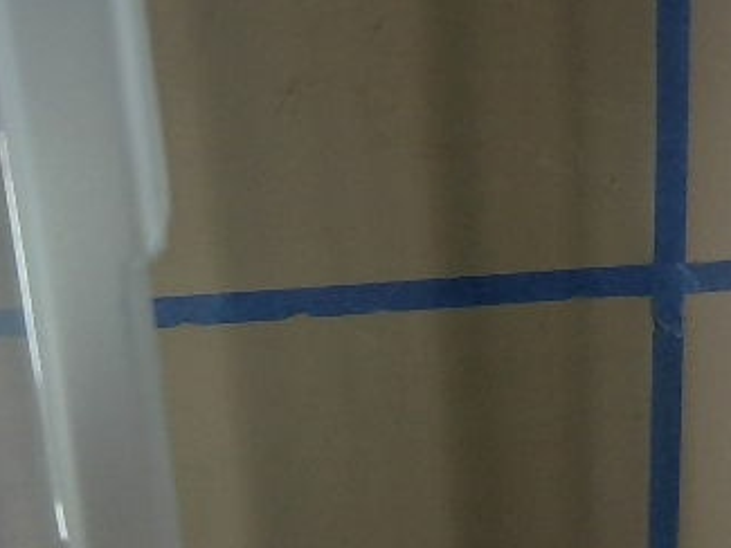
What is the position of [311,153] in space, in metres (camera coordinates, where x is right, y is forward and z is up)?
(-0.016, 0.312, 0.036)

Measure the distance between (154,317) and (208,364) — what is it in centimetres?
2.3

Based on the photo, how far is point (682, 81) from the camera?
1.031 feet

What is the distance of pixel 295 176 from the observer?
314 millimetres

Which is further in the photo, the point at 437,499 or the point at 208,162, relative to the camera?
the point at 437,499

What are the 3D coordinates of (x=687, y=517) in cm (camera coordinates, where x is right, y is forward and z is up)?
(10.7, 35.6, -8.1)

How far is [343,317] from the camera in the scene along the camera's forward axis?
0.33m

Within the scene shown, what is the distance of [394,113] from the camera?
1.020 ft

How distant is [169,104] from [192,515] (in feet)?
0.44

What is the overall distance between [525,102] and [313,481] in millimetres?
139

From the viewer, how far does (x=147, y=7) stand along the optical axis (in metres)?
0.30

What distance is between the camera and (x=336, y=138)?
1.022ft

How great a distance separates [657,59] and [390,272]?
0.10 m

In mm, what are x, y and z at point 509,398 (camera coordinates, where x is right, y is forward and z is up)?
(46, 340, -40)

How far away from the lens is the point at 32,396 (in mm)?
328

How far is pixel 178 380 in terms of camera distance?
330mm

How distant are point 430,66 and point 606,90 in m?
0.05

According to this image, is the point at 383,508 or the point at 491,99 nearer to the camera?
the point at 491,99

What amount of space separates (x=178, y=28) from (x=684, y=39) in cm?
14.9

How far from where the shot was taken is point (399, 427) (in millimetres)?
340

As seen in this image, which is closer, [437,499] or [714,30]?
[714,30]
